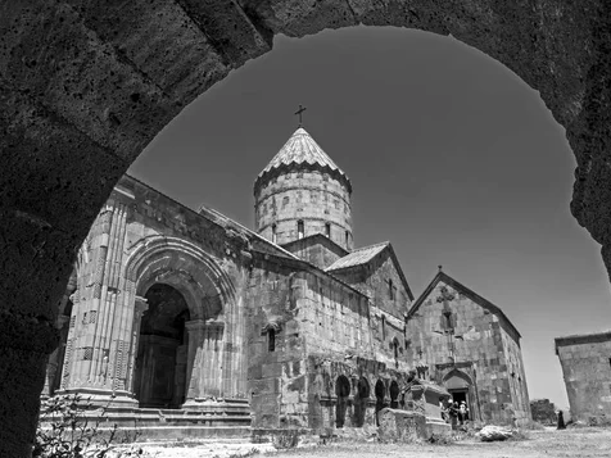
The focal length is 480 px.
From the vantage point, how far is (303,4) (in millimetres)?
2084

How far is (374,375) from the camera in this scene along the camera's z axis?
1449 centimetres

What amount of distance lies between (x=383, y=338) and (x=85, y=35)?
56.2 feet

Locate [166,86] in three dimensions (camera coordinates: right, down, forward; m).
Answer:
(-0.67, -0.69, 2.33)

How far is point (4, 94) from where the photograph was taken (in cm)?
198

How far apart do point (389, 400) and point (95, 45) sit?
584 inches

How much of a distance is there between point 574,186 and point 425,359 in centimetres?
2114

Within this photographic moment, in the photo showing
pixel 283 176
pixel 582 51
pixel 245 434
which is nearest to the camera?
pixel 582 51

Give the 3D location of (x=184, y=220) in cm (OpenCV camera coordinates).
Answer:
(-298, -22, 1179)

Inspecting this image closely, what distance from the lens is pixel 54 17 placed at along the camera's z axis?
1905 millimetres

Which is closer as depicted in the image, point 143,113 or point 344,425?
point 143,113

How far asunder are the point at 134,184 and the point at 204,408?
17.8ft

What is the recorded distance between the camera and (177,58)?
2235mm

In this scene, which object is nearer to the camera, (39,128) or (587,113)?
(587,113)

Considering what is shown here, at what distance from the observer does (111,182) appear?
8.14 ft

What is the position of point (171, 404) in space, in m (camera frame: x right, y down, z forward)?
(-3.86, 5.08, 13.86)

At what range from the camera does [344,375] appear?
13.3 meters

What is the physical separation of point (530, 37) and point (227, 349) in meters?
11.8

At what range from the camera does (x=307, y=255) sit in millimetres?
20803

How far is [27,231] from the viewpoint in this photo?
2.20 meters

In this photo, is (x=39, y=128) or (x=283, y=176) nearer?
(x=39, y=128)

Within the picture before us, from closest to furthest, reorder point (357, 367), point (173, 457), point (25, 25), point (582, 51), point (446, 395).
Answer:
point (582, 51) → point (25, 25) → point (173, 457) → point (357, 367) → point (446, 395)

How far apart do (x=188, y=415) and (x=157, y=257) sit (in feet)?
11.8
